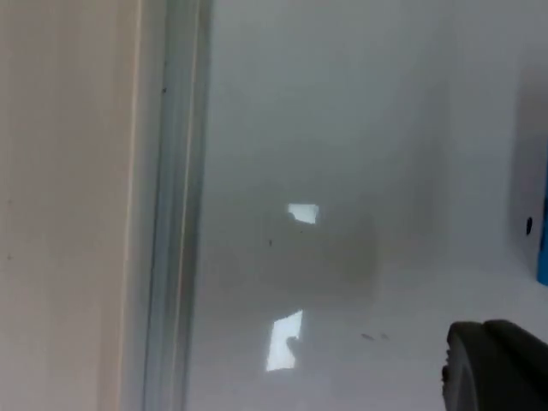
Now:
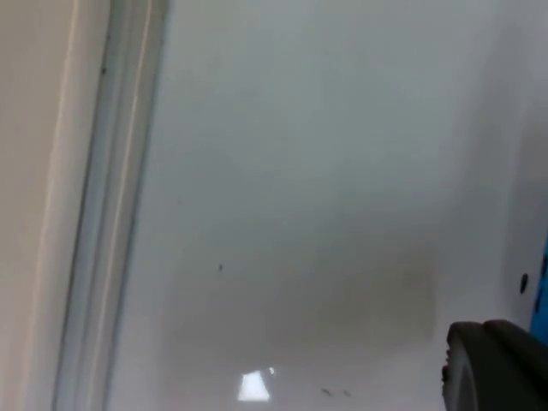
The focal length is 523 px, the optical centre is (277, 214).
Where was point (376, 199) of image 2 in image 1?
[394, 171]
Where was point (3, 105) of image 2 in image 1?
[89, 128]
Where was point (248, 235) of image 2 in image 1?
[291, 213]
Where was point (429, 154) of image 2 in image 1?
[435, 128]
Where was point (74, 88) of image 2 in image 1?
[142, 108]
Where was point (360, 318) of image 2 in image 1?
[389, 273]
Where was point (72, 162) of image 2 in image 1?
[147, 168]
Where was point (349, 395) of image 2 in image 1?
[386, 337]
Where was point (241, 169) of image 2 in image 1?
[281, 158]
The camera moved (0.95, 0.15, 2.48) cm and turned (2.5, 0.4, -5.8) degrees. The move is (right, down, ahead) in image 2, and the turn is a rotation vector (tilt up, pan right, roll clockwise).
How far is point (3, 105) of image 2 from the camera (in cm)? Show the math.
Match in image 1: (89, 128)
Lens distortion: small
Without the rotation = (89, 128) rotated by (-2.5, -0.4, 5.8) degrees = (95, 132)
Disparity in x = 95 - 3 = 92 px
Pixels from centre = 95 - 277 = -182 px
Depth = (focal length * move right - pixels from centre * move ahead) / disparity = (523 * 0.95 - (-182) * 2.48) / 92 = (496.85 - (-451.36)) / 92 = 948.21 / 92 = 10.3 cm
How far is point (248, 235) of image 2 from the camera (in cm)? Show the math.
Match in image 1: (291, 213)
Lens distortion: small
Without the rotation = (291, 213) rotated by (-2.5, -0.4, 5.8) degrees = (286, 237)
Disparity in x = 286 - 248 = 38 px
Pixels from centre = 286 - 277 = 9 px
Depth = (focal length * move right - pixels from centre * move ahead) / disparity = (523 * 0.95 - 9 * 2.48) / 38 = (496.85 - 22.32) / 38 = 474.53 / 38 = 12.5 cm
